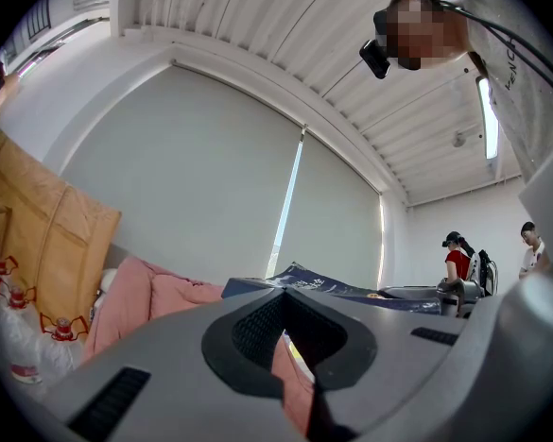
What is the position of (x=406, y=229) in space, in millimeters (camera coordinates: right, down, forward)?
(2469, 160, 2122)

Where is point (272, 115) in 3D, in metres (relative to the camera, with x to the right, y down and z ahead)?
(-0.046, -1.095, 1.281)

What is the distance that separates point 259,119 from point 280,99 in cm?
36.7

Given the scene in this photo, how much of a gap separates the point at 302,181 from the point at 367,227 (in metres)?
1.158

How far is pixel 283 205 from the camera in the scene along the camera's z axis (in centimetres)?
110.7

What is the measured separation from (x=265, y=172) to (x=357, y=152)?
139.4 centimetres

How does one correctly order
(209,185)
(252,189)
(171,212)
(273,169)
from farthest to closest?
1. (273,169)
2. (252,189)
3. (209,185)
4. (171,212)

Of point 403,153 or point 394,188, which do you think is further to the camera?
point 394,188

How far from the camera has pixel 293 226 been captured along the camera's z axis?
111.0cm

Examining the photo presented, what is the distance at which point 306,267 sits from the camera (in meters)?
1.091

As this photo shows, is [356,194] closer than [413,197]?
Yes

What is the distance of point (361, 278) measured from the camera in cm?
144.0

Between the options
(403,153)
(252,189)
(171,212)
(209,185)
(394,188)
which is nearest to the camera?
(171,212)

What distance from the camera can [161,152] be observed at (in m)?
0.738

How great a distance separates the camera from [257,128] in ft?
3.767

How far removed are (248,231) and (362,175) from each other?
190.6 centimetres

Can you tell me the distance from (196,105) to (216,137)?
1.294 ft

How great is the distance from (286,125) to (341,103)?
74.8 cm

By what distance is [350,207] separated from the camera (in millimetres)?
1563

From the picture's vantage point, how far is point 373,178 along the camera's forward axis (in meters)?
1.876

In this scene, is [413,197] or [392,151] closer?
[392,151]

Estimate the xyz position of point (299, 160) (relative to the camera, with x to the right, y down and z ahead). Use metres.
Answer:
(0.217, -0.592, 1.305)

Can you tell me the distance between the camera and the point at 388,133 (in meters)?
1.397
